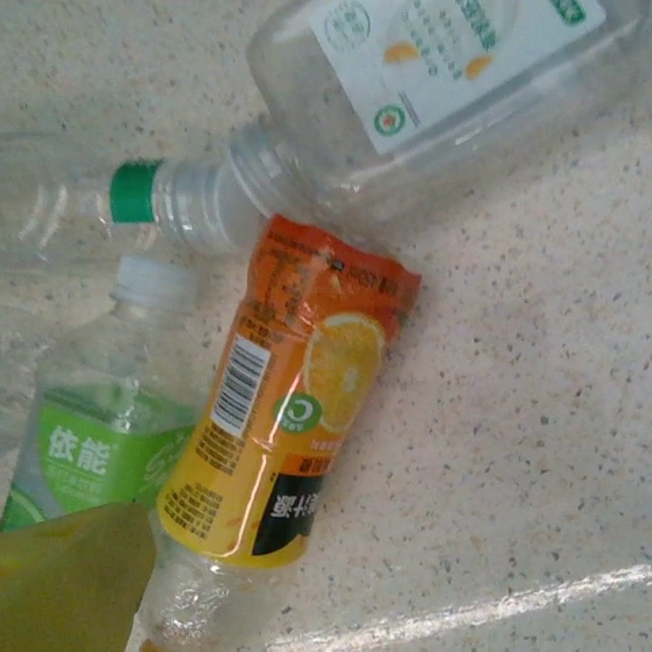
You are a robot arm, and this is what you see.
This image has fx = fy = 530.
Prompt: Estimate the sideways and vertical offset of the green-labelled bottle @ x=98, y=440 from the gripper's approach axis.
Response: left 4.7 inches, down 2.1 inches

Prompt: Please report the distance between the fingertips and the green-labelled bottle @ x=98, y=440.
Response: 6.3 inches

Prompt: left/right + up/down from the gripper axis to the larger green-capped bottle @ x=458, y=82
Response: right 0.6 inches, up 2.7 inches

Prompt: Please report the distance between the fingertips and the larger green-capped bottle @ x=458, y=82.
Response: 5.9 inches

